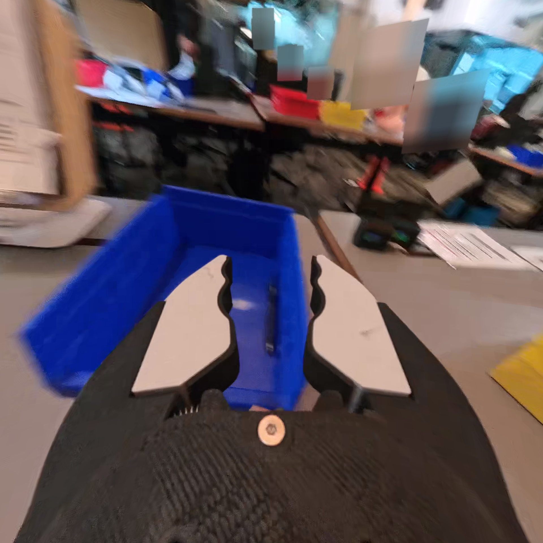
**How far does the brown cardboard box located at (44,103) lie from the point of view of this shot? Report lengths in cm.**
~26.8 cm

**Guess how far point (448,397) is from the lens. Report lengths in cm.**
~6.0 cm

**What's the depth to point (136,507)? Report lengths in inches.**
~1.6 in

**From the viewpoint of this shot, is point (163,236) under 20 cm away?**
No

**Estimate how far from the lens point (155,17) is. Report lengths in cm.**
~107.0 cm

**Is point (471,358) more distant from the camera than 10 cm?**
Yes

